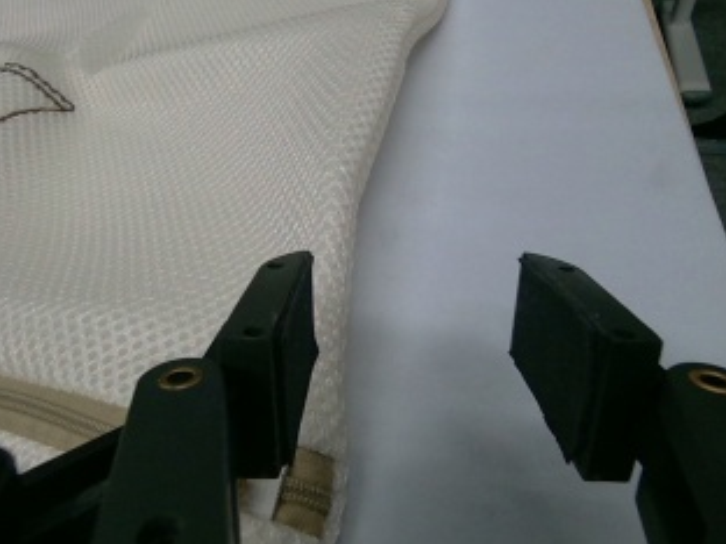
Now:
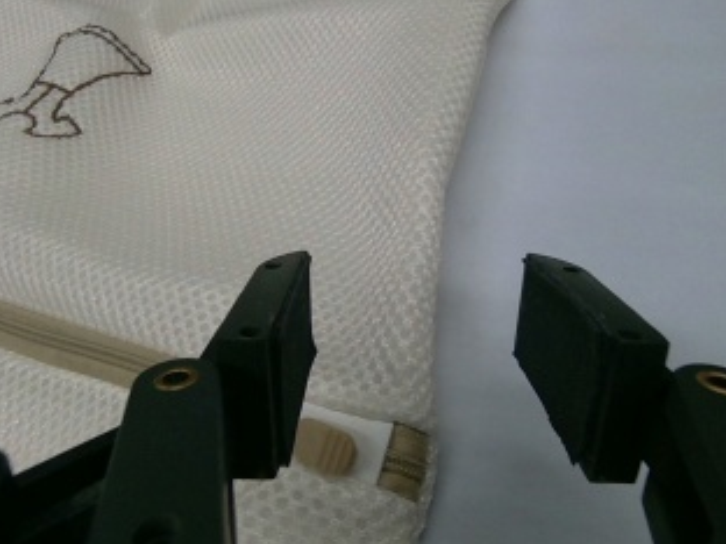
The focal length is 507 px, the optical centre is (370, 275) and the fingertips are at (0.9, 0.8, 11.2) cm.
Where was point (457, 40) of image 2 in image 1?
[369, 57]
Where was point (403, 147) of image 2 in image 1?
[312, 159]
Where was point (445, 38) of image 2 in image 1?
[358, 56]
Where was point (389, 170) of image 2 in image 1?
[300, 184]
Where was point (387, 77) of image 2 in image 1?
[302, 97]
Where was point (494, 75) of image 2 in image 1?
[413, 94]
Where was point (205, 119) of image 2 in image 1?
[125, 150]
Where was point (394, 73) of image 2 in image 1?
[309, 92]
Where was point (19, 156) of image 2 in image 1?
out of view
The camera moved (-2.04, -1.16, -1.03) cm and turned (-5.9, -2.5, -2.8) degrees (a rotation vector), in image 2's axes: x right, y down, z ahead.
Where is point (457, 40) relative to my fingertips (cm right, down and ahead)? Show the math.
In image 1: (369, 57)
Lens distortion: small
Corrected for the turn = (369, 57) rotated by (5.9, 2.5, 2.8) degrees = (404, -8)
Parallax in x = 404 - 457 = -53 px
Pixels from centre = 404 - 370 = 34 px
Depth = (focal length * move right - pixels from centre * move ahead) / parallax = (507 * (-2.04) - 34 * (-1.03)) / (-53) = (-1034.28 - (-35.02)) / (-53) = -999.26 / (-53) = 18.9 cm
Right of the camera = (x - centre x) * depth / focal length = (457 - 370) * 18.9 / 507 = 3.2 cm
Down from the camera = (y - centre y) * depth / focal length = (40 - 275) * 18.9 / 507 = -8.8 cm
From the fingertips = (right, down, depth) - fingertips = (3.2, -8.8, 18.9) - (0.9, 0.8, 11.2) = (2.3, -9.6, 7.7) cm
Would the fingertips close on that exact spot? no
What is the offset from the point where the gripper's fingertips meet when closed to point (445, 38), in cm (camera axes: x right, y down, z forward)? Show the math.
In image 1: (358, 56)
Lens distortion: small
Corrected for the turn = (358, 56) rotated by (5.9, 2.5, 2.8) degrees = (393, -9)
Parallax in x = 393 - 445 = -52 px
Pixels from centre = 393 - 370 = 23 px
Depth = (focal length * move right - pixels from centre * move ahead) / parallax = (507 * (-2.04) - 23 * (-1.03)) / (-52) = (-1034.28 - (-23.69)) / (-52) = -1010.59 / (-52) = 19.4 cm
Right of the camera = (x - centre x) * depth / focal length = (445 - 370) * 19.4 / 507 = 2.9 cm
Down from the camera = (y - centre y) * depth / focal length = (38 - 275) * 19.4 / 507 = -9.1 cm
From the fingertips = (right, down, depth) - fingertips = (2.9, -9.1, 19.4) - (0.9, 0.8, 11.2) = (2.0, -9.9, 8.2) cm
Would the fingertips close on that exact spot? no
